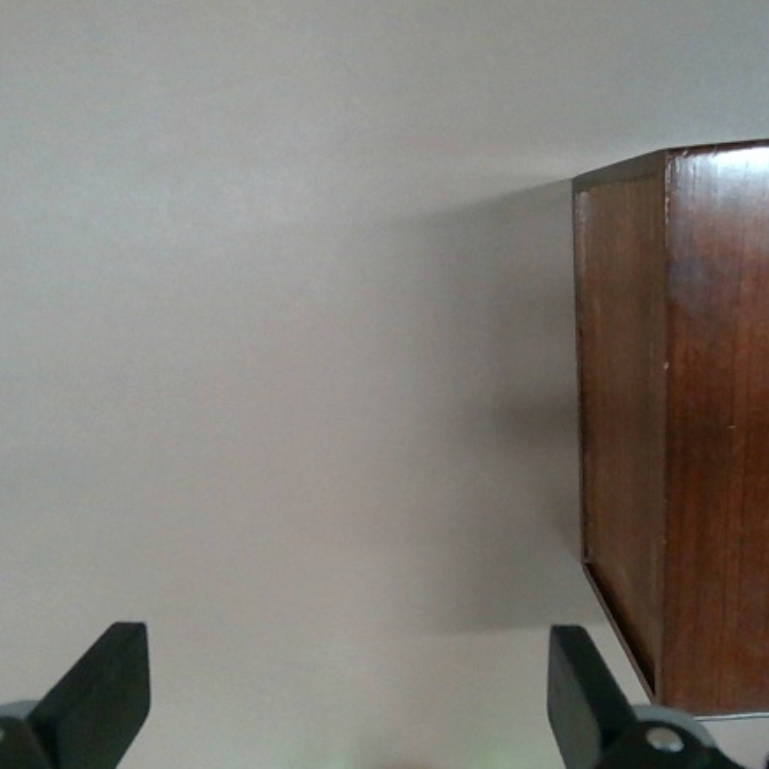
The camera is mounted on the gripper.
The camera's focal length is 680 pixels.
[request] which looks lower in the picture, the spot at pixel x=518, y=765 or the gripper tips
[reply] the spot at pixel x=518, y=765
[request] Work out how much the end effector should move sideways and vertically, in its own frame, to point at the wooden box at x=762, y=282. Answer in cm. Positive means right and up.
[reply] (20.8, 10.9)
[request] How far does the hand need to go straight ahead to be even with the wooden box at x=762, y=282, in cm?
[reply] 20.8
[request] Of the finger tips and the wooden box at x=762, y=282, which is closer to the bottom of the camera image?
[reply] the finger tips
